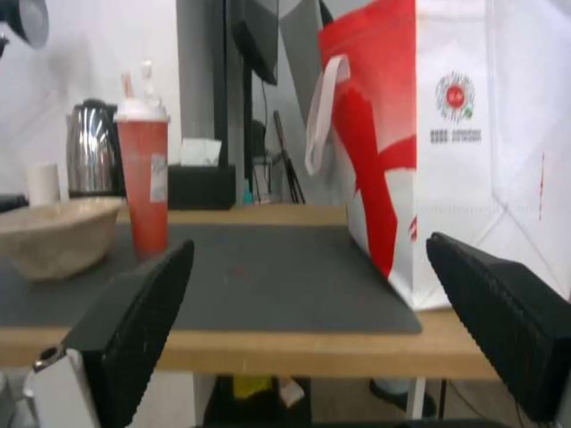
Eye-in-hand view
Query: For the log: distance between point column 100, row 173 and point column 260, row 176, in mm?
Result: 1344
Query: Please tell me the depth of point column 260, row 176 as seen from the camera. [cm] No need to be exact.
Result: 212
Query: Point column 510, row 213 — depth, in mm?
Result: 339
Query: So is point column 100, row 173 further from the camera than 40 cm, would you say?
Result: Yes.
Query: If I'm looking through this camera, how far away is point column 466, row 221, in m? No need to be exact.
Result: 0.34
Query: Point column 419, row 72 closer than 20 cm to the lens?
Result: No.
